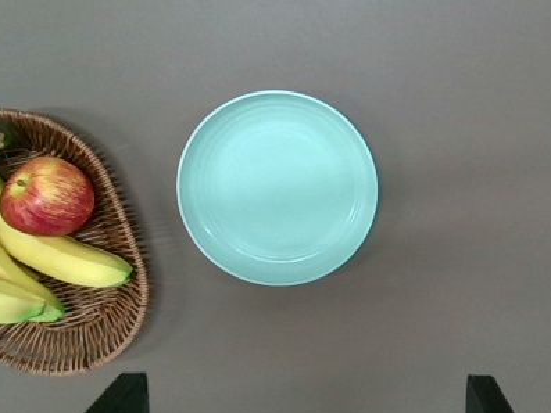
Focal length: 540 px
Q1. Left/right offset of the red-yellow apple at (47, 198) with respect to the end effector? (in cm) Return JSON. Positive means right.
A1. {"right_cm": -25.4}

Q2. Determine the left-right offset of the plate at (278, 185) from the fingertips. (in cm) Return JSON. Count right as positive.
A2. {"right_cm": -5.6}

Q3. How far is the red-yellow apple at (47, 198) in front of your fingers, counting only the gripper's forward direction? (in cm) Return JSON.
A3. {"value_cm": 31.5}

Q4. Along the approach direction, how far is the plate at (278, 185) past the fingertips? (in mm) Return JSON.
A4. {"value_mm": 389}

